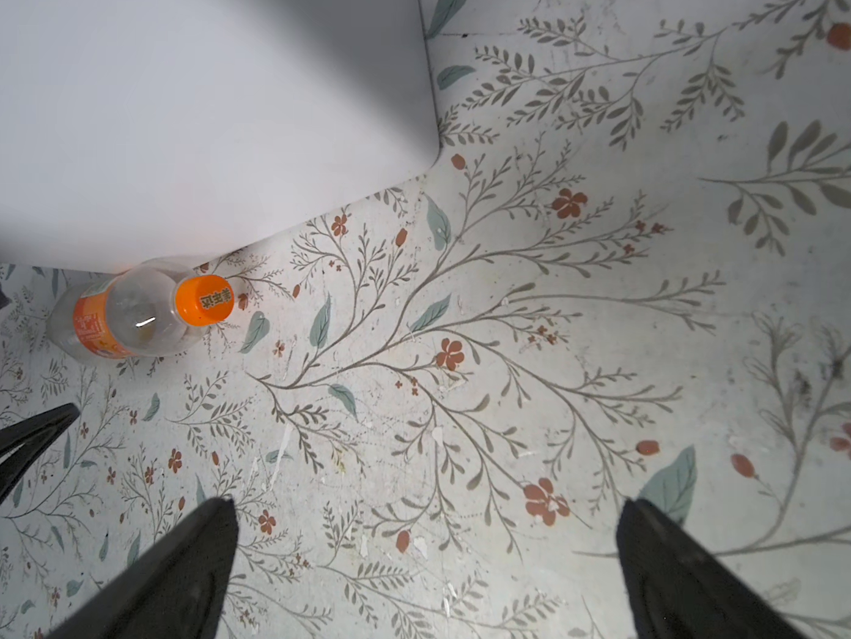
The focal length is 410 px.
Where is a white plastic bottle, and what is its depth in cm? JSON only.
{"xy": [145, 312], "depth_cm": 27.2}
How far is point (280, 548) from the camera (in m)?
0.25
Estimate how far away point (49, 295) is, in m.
0.45
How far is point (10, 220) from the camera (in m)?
0.20
